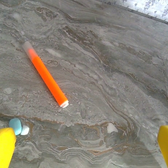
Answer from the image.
From the tips of the fingers, how far forward along the approach axis is the orange pen-like stick at column 46, row 78? Tell me briefly.
About 14.4 cm.
The orange pen-like stick at column 46, row 78: left or right of the hand? Tell me briefly.
Easy: left.
